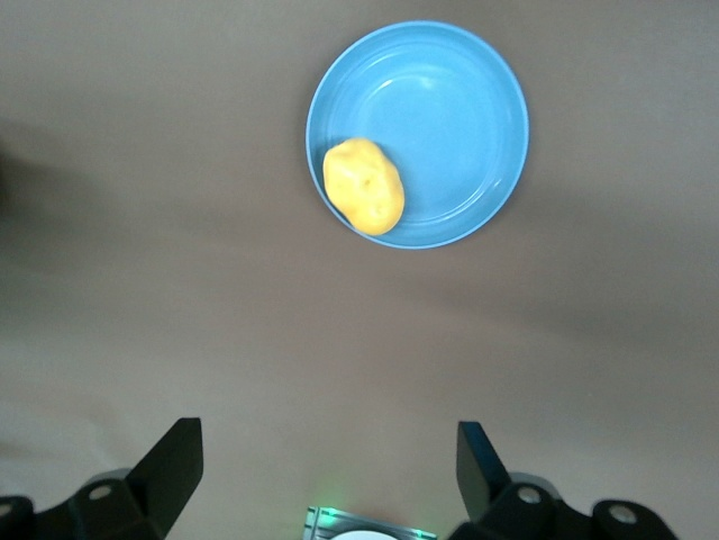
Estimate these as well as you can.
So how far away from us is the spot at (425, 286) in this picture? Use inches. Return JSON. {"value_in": 19}
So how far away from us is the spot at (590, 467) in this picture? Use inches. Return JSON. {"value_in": 22}
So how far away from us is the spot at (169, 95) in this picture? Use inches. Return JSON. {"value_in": 17}
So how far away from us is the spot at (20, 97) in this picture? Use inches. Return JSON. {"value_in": 17}
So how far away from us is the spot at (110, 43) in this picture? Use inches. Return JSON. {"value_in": 16}
